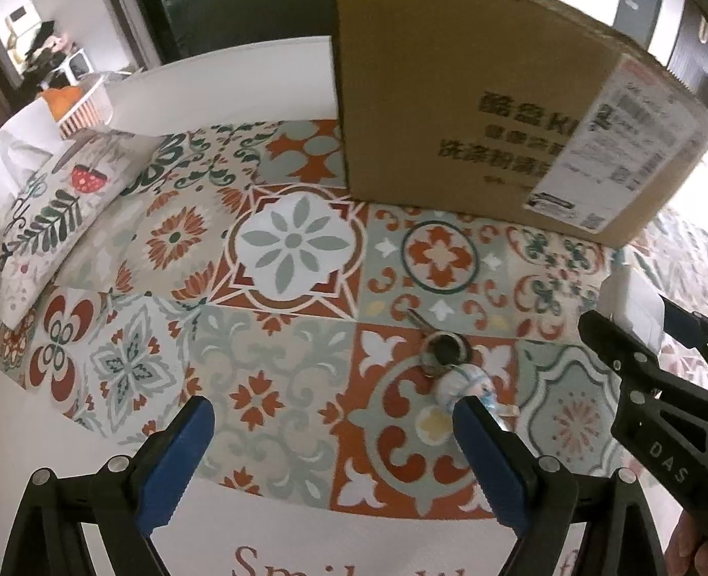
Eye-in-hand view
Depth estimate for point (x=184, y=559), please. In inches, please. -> Around 4.2 inches
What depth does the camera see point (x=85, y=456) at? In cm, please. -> Around 13.0 centimetres
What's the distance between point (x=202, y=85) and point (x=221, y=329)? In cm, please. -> Around 37.7 centimetres
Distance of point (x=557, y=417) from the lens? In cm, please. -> Around 14.4 centimetres
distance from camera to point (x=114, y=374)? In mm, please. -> Around 158 millimetres
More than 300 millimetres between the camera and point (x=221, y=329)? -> Nope
